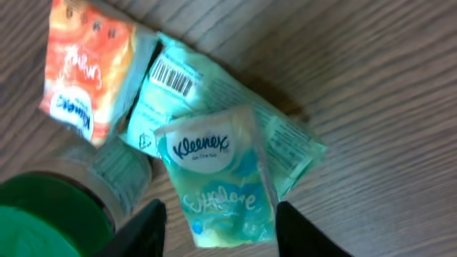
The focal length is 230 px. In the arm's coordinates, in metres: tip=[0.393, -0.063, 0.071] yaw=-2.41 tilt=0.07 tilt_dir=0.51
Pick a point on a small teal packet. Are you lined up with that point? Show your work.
Small teal packet: pixel (210, 145)
Going straight down, the gripper lands at: (229, 180)
Error right in the image ~ -0.010 m
Error up in the image ~ 0.017 m
Image right, in the arm's axes = (cos(yaw), sin(yaw)) = (cos(-2.41), sin(-2.41)) = (-0.744, -0.668)
Image up, in the arm's axes = (-sin(yaw), cos(yaw)) = (0.668, -0.744)
Move = error right * image right + error up * image up = -0.010 * (-0.744, -0.668) + 0.017 * (0.668, -0.744) = (0.019, -0.006) m
New position = tip + move = (0.393, -0.063) + (0.019, -0.006) = (0.412, -0.069) m
Distance to move = sqrt(0.019**2 + (-0.006)**2) = 0.01992 m
Lined up (within 0.02 m)? 0.01992 < 0.02, so yes
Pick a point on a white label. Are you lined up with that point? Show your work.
White label: pixel (70, 110)
Going straight down, the gripper lands at: (229, 180)
Error right in the image ~ -0.098 m
Error up in the image ~ 0.024 m
Image right, in the arm's axes = (cos(yaw), sin(yaw)) = (cos(-2.41), sin(-2.41)) = (-0.744, -0.668)
Image up, in the arm's axes = (-sin(yaw), cos(yaw)) = (0.668, -0.744)
Move = error right * image right + error up * image up = -0.098 * (-0.744, -0.668) + 0.024 * (0.668, -0.744) = (0.089, 0.048) m
New position = tip + move = (0.393, -0.063) + (0.089, 0.048) = (0.482, -0.015) m
Distance to move = sqrt(0.089**2 + 0.048**2) = 0.101 m
Lined up (within 0.02 m)? 0.101 >= 0.02, so no
